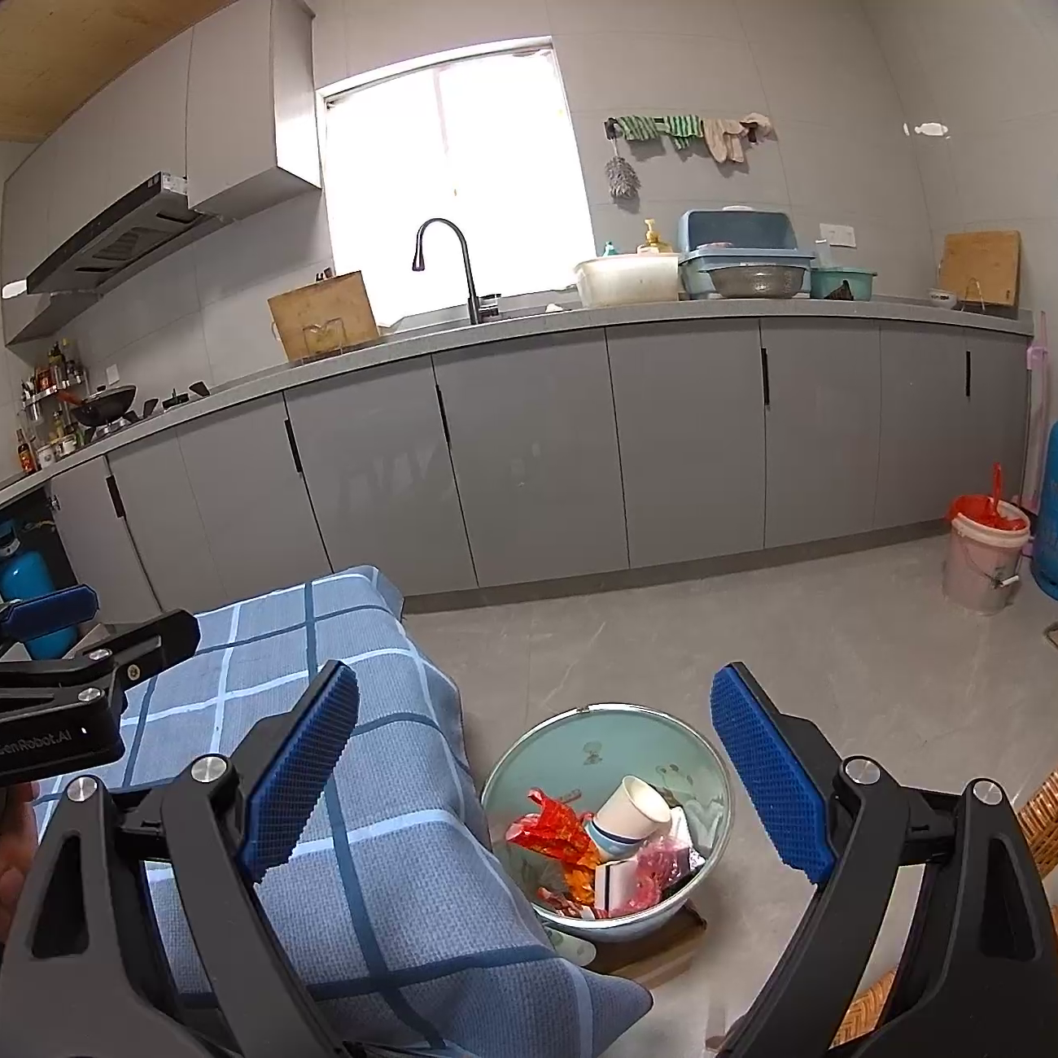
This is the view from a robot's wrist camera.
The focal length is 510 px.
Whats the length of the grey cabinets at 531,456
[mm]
My estimate is 640 millimetres.
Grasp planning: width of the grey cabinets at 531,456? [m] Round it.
roughly 0.42 metres
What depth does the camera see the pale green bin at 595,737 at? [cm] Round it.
48 centimetres, roughly.
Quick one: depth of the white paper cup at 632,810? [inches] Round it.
That's 18 inches.
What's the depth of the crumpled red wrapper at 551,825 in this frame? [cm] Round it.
The depth is 41 centimetres.
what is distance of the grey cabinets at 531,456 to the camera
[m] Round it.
Around 1.26 metres.
